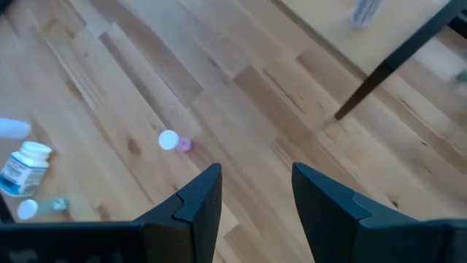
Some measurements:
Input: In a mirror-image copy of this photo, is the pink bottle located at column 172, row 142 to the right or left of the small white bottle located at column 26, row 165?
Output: Left.
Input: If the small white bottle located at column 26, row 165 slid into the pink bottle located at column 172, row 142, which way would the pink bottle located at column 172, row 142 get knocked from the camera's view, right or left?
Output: Right.
